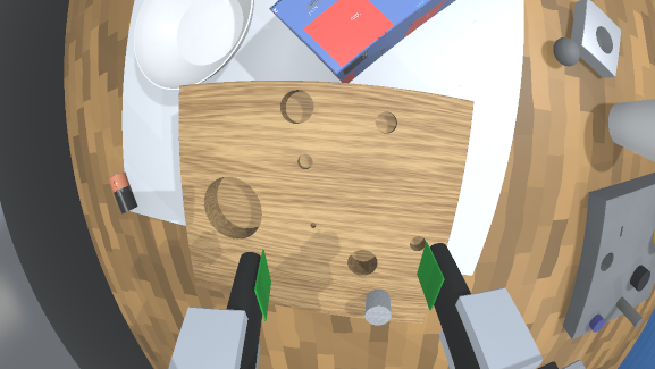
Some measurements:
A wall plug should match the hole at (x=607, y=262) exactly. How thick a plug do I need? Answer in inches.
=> 1
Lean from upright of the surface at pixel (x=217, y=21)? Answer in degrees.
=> 90
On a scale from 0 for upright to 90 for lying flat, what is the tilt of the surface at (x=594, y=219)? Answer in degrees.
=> 0
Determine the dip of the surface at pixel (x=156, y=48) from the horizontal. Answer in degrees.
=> 55
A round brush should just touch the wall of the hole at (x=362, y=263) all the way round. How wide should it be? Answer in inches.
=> 1
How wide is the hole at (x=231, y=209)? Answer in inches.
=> 2
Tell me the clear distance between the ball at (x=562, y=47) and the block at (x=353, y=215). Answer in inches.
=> 5
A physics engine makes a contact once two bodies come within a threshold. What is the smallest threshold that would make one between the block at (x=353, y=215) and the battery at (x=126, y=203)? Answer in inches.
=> 5
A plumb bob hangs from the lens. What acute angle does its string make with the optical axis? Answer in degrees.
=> 17
